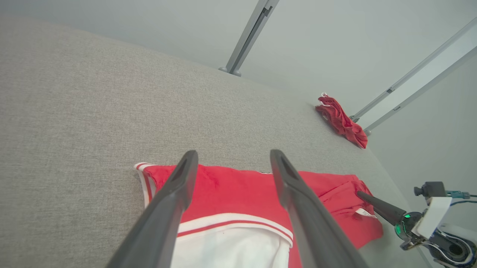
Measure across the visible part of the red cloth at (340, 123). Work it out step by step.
Real span: about 5.1 cm
Opposite edges: (334, 130), (348, 117)
Span in the image = sqrt((348 - 334)^2 + (130 - 117)^2) = 19 px
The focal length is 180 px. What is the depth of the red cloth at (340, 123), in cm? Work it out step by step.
Distance = focal length * real span / span in the image = 180 * 5.1 / 19 = 48.3 cm
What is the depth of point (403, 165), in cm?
102.2
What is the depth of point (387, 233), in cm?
35.3
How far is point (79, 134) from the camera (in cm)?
19.0
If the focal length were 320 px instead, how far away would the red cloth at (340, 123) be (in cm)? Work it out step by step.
Distance = focal length * real span / span in the image = 320 * 5.1 / 19 = 85.9 cm
